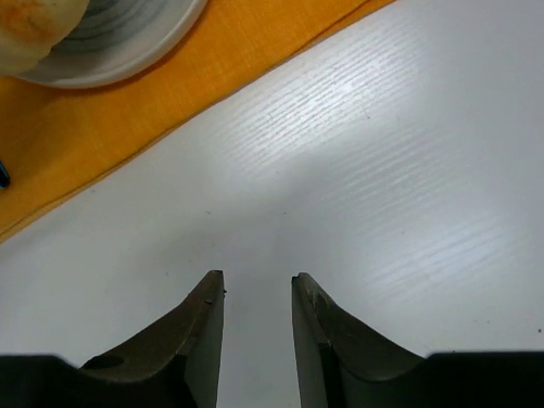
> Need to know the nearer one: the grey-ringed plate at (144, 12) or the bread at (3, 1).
The bread
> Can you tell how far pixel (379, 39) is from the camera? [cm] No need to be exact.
Around 25 cm
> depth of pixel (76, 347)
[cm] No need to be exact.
Around 29 cm
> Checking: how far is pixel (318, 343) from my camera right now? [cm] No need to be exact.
Around 8 cm
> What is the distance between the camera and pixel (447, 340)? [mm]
Around 267 mm
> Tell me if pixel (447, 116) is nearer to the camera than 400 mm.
Yes
